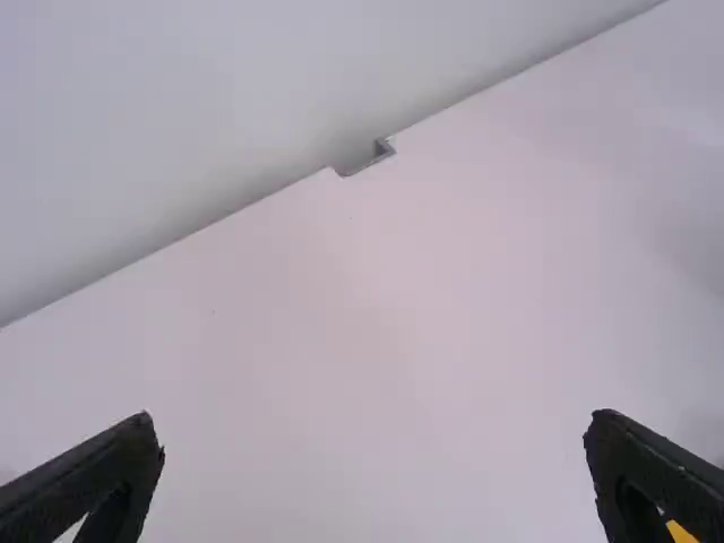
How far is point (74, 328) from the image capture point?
0.383 metres

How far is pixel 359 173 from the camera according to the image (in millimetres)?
452

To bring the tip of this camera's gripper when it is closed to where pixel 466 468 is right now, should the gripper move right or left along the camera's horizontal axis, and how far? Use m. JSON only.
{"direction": "right", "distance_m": 0.055}

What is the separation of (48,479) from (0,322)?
18.61 inches

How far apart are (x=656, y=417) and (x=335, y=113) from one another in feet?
1.261

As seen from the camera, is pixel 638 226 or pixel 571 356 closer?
pixel 571 356

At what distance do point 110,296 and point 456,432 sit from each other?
0.328m

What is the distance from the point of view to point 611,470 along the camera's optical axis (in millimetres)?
85

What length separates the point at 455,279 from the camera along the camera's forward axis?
34.3cm

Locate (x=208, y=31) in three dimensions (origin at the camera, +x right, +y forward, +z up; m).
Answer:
(-0.134, 0.359, 0.201)

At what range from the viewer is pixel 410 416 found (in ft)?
0.923

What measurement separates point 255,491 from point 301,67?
36.0 centimetres

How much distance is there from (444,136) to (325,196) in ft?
0.470

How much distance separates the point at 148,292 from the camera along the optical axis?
0.395 metres

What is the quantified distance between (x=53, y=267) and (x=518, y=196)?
1.436 ft

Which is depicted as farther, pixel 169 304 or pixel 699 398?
pixel 169 304

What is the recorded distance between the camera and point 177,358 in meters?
0.343

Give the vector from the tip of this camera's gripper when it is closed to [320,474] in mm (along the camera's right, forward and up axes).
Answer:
(-32, 173, -87)

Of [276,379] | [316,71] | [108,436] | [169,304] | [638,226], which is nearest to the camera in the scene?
[108,436]

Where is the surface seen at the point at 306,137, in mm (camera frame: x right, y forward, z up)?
(-69, 461, 145)

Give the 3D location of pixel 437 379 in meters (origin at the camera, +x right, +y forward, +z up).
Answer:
(0.044, 0.294, -0.069)

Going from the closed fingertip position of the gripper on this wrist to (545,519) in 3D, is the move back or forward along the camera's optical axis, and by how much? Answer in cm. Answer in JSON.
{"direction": "forward", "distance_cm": 13.8}

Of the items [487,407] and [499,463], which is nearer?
[499,463]

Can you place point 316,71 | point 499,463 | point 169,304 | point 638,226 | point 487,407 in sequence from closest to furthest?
point 499,463
point 487,407
point 638,226
point 169,304
point 316,71

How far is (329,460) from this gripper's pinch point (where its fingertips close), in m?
0.197

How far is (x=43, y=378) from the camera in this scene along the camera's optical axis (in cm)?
35.3

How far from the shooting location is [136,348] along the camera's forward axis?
1.169ft
